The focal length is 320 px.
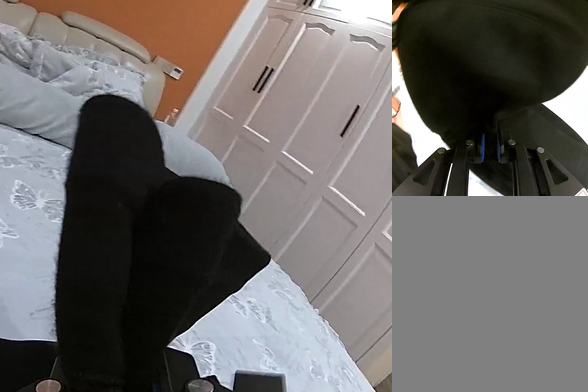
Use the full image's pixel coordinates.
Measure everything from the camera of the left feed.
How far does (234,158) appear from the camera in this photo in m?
2.299

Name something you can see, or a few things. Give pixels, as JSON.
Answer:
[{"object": "black pants", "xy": [106, 236]}]

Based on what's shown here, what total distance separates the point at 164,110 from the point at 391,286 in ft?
6.452

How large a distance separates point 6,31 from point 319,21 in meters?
1.980

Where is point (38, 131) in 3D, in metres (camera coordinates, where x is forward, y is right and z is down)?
(0.866, -0.455, -0.205)

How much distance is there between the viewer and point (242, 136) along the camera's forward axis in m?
2.285

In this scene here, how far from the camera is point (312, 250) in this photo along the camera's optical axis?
1.674m

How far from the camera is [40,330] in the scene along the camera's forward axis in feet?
1.041

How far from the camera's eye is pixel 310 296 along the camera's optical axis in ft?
5.235

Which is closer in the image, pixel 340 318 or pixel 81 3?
pixel 340 318

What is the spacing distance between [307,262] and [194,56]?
169.5 cm

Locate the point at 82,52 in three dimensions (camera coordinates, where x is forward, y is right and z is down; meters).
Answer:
(1.583, -0.576, -0.808)

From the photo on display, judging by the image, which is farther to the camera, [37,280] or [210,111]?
[210,111]

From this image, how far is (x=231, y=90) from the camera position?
249.6cm

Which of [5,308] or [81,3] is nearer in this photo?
[5,308]

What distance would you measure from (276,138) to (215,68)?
2.872 feet

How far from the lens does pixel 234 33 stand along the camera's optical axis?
2422mm

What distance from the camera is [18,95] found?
0.826 meters
